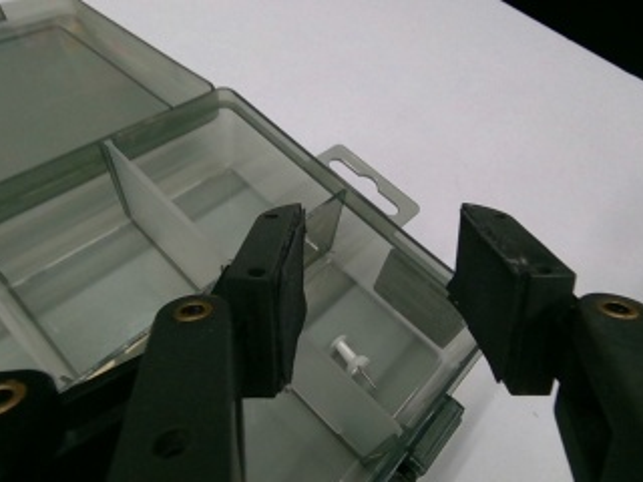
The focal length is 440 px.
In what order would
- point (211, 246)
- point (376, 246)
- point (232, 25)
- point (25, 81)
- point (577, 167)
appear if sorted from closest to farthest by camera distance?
point (211, 246) → point (376, 246) → point (25, 81) → point (577, 167) → point (232, 25)

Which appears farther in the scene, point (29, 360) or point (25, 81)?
point (25, 81)

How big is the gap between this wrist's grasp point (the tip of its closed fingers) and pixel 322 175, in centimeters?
5.4

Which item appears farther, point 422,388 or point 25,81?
point 25,81

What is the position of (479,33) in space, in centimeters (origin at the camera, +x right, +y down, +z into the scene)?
(11.5, -15.2, 30.9)

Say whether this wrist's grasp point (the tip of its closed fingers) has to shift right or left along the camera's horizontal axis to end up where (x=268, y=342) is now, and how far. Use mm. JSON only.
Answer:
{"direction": "left", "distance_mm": 28}

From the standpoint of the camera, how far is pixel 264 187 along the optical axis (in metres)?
0.187

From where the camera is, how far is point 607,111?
274mm

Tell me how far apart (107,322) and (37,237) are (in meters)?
0.043

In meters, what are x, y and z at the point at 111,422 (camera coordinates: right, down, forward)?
(-0.030, 0.026, 0.065)

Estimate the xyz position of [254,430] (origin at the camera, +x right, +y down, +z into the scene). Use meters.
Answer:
(-0.021, 0.060, 0.139)

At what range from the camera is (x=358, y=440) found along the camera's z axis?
0.423 feet

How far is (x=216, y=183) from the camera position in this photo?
194mm

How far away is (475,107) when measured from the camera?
10.05 inches

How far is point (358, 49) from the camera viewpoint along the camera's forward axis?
273mm

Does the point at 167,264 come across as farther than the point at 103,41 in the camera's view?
No

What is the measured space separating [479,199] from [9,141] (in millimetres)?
210

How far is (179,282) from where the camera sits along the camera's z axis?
16.6 cm

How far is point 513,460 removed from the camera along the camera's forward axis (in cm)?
14.4

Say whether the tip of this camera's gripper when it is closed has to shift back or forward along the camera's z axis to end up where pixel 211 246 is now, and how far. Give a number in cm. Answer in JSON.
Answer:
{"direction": "forward", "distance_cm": 1.9}

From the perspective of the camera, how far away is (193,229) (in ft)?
0.434

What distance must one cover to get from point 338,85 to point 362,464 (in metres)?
0.195

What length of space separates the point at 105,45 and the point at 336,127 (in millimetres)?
119

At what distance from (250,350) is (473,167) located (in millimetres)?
182

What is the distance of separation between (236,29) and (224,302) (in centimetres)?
23.6

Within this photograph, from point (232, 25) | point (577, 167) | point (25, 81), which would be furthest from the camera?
point (232, 25)

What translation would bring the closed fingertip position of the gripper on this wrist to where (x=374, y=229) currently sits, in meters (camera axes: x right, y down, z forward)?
(0.000, -0.006, 0.036)
